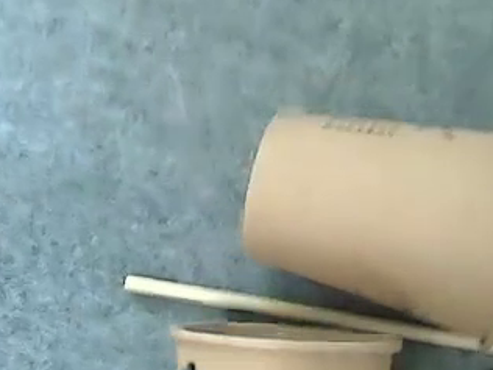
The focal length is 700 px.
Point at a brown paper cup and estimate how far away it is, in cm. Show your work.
Position in the image: (411, 217)
Endpoints: (370, 298), (413, 126)
Span in the image = √((413 − 370)² + (298 − 126)²) = 177 px
Physical span ≈ 5.5 cm
Depth = focal length × physical span / span in the image = 700 × 5.5 / 177 = 21.8 cm
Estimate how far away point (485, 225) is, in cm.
19.4
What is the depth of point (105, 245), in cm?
26.9
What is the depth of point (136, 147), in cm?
27.3
